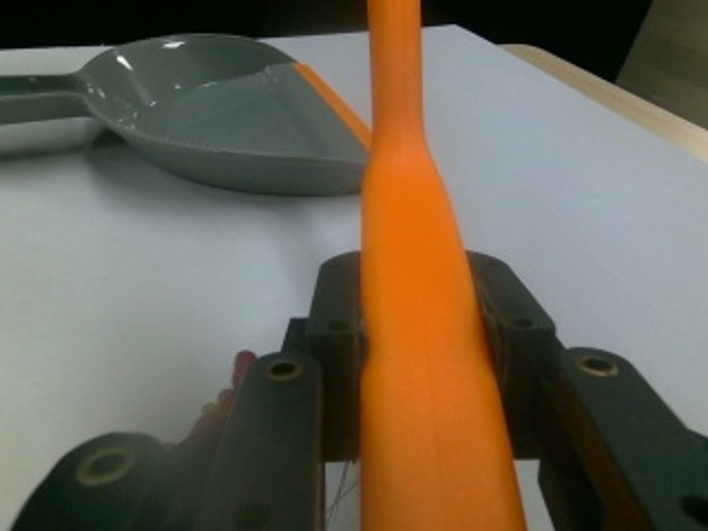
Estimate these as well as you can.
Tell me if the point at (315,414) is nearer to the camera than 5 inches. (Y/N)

Y

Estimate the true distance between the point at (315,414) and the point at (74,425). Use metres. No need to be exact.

Approximately 0.11 metres.

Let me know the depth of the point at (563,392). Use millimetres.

It's about 67 millimetres away.

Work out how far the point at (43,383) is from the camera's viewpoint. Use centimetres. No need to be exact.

Roughly 15 centimetres.

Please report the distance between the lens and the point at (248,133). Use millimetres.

279 millimetres.

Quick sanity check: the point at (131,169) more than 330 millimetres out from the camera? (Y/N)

N

